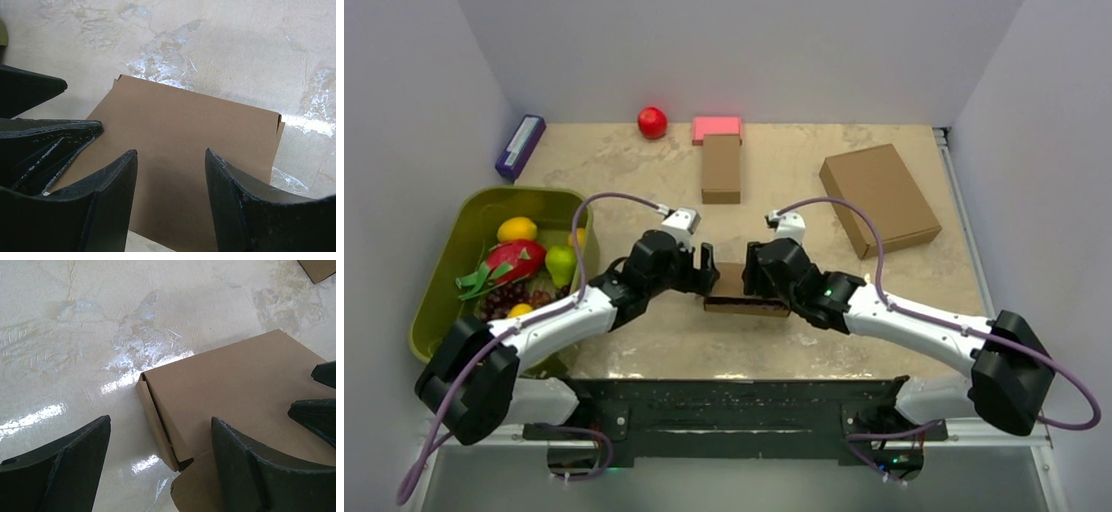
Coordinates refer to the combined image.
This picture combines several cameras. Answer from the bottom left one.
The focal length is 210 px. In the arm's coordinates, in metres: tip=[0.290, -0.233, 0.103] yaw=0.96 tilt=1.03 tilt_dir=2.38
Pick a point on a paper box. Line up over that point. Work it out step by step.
Paper box: pixel (236, 380)
Spot straight below the gripper: (147, 421)
Offset right in the picture ≈ 0.071 m
Offset up in the picture ≈ 0.036 m
Picture right, in the arm's axes = (cos(yaw), sin(yaw)) = (cos(0.96), sin(0.96)) = (0.574, 0.819)
Picture up, in the arm's axes = (-sin(yaw), cos(yaw)) = (-0.819, 0.574)
Move = offset right * picture right + offset up * picture up = 0.071 * (0.574, 0.819) + 0.036 * (-0.819, 0.574) = (0.011, 0.079) m
New position = tip + move = (0.290, -0.233) + (0.011, 0.079) = (0.301, -0.154) m
Distance to move = sqrt(0.011^2 + 0.079^2) = 0.080 m
Lined up already (within 0.02 m)? 0.080 >= 0.02, so no
